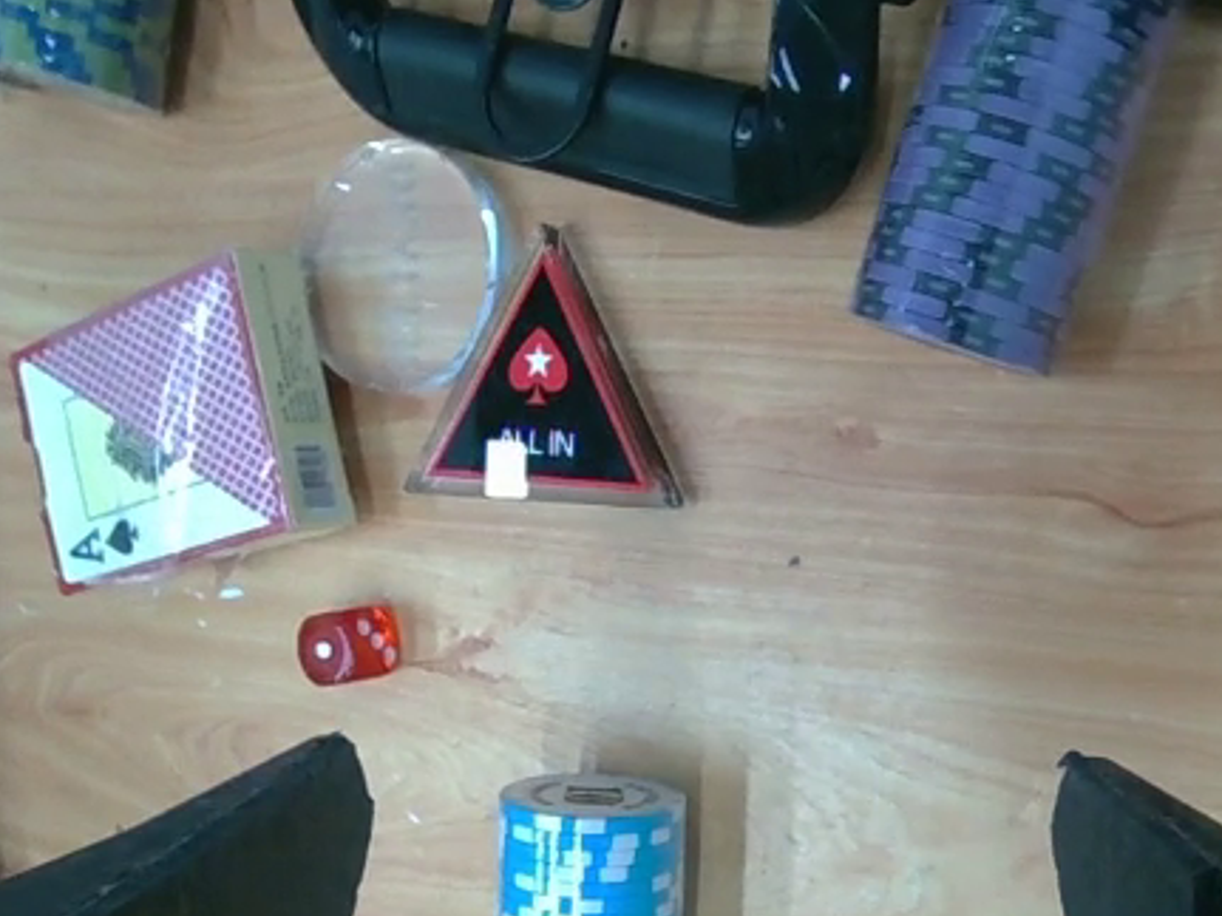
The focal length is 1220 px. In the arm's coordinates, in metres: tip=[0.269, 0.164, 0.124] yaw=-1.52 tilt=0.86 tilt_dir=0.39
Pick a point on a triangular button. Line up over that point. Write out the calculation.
Triangular button: at (542, 432)
Spot straight below the gripper: (926, 670)
Offset right in the image ≈ -0.086 m
Offset up in the image ≈ 0.051 m
Image right, in the arm's axes = (cos(yaw), sin(yaw)) = (cos(-1.52), sin(-1.52)) = (0.051, -0.999)
Image up, in the arm's axes = (-sin(yaw), cos(yaw)) = (0.999, 0.051)
Move = offset right × image right + offset up × image up = -0.086 × (0.051, -0.999) + 0.051 × (0.999, 0.051) = (0.047, 0.089) m
Goal = tip + move = (0.269, 0.164) + (0.047, 0.089) = (0.316, 0.253) m
Length of the move = √(0.047² + 0.089²) = 0.101 m
Already lined up (within 0.02 m)? 0.101 ≥ 0.02, so no
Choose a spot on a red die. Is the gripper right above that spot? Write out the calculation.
Red die: at (344, 636)
Spot straight below the gripper: (926, 670)
Offset right in the image ≈ -0.136 m
Offset up in the image ≈ 0.005 m
Image right, in the arm's axes = (cos(yaw), sin(yaw)) = (cos(-1.52), sin(-1.52)) = (0.051, -0.999)
Image up, in the arm's axes = (-sin(yaw), cos(yaw)) = (0.999, 0.051)
Move = offset right × image right + offset up × image up = -0.136 × (0.051, -0.999) + 0.005 × (0.999, 0.051) = (-0.002, 0.136) m
Goal = tip + move = (0.269, 0.164) + (-0.002, 0.136) = (0.267, 0.300) m
Length of the move = √((-0.002)² + 0.136²) = 0.136 m
Lined up (within 0.02 m)? 0.136 ≥ 0.02, so no
